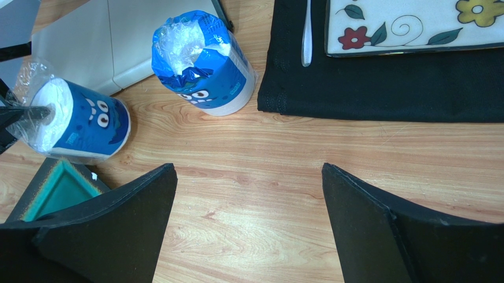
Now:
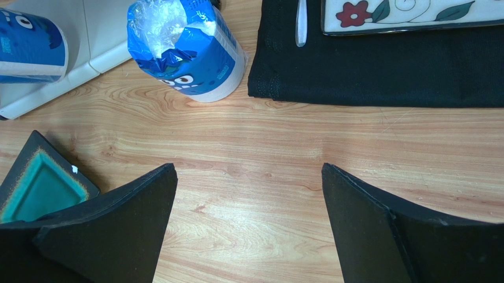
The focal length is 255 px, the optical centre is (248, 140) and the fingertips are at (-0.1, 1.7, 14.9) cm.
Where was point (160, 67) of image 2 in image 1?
[180, 82]
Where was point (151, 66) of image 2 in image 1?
[172, 81]
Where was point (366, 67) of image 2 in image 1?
[366, 85]
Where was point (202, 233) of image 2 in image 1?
[211, 238]
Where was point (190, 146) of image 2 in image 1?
[202, 156]
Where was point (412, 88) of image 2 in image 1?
[408, 104]
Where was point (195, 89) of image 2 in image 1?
[210, 103]
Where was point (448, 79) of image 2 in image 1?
[441, 96]
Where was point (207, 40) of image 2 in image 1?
[222, 59]
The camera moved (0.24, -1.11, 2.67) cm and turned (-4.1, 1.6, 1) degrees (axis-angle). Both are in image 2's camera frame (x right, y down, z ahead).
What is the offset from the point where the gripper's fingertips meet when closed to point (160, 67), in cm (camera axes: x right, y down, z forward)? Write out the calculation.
Same point in image 1: (180, 82)
Lens distortion: small
Without the rotation = (180, 82) rotated by (4.1, -1.6, -1) degrees = (170, 63)
Disparity in x = 170 - 160 = 10 px
Pixels from centre = 170 - 248 = -78 px
Depth = (focal length · move right - pixels from centre · move ahead) / disparity = (255 · 0.24 - (-78) · 2.67) / 10 = (61.2 - (-208.26)) / 10 = 269.46 / 10 = 26.9 cm
Right of the camera ≈ -9.4 cm
Down from the camera ≈ -7.8 cm
Offset = (right, down, depth) - fingertips = (-9.4, -7.8, 26.9) - (-0.1, 1.7, 14.9) = (-9.3, -9.5, 12.0) cm
Between the fingers? no
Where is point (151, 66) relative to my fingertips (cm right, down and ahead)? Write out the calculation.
Same point in image 1: (172, 81)
Lens distortion: small, but the shift is too small to rely on once the turn is undone
Estimated depth ≈ 27.1 cm
Right of the camera ≈ -10.5 cm
Down from the camera ≈ -8.0 cm
Offset = (right, down, depth) - fingertips = (-10.5, -8.0, 27.1) - (-0.1, 1.7, 14.9) = (-10.4, -9.7, 12.2) cm
Between the fingers? no
